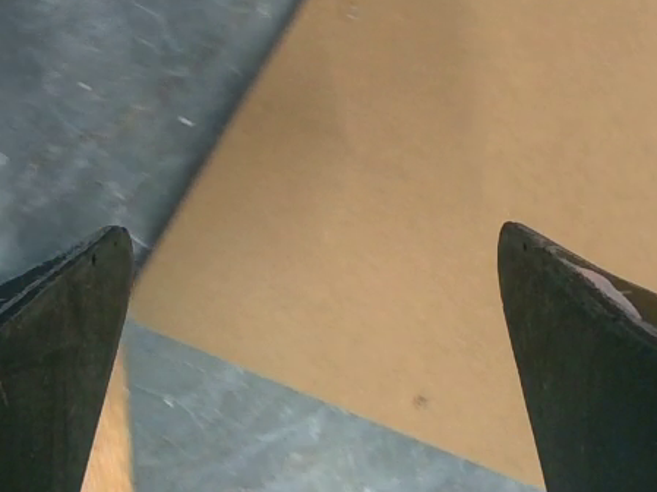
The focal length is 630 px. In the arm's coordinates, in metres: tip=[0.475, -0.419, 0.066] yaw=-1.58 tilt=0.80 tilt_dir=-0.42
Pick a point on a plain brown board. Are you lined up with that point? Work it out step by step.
Plain brown board: pixel (605, 50)
Spot straight below the gripper: (255, 198)
Error right in the picture ~ 0.134 m
Error up in the picture ~ 0.043 m
Picture right, in the arm's axes = (cos(yaw), sin(yaw)) = (cos(-1.58), sin(-1.58)) = (-0.009, -1.000)
Picture up, in the arm's axes = (-sin(yaw), cos(yaw)) = (1.000, -0.009)
Move = error right * picture right + error up * picture up = 0.134 * (-0.009, -1.000) + 0.043 * (1.000, -0.009) = (0.042, -0.134) m
Target = tip + move = (0.475, -0.419) + (0.042, -0.134) = (0.517, -0.553) m
Distance to move = sqrt(0.042**2 + (-0.134)**2) = 0.140 m
Lined up (within 0.02 m)? 0.140 >= 0.02, so no
